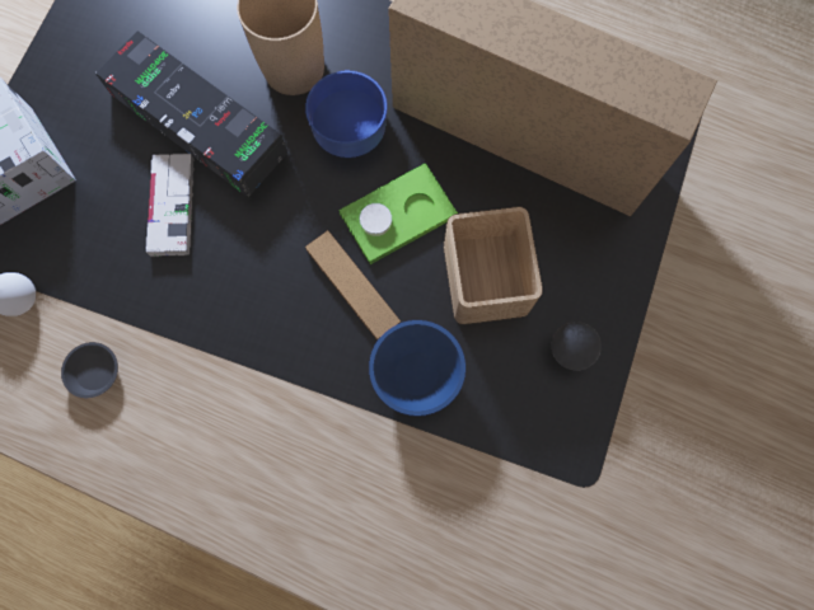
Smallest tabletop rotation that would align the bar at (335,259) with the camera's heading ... 38°
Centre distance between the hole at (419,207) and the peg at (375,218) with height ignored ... 4 cm
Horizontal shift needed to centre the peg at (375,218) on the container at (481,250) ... 12 cm
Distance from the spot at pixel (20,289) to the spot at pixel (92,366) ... 9 cm
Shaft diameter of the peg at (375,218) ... 3 cm
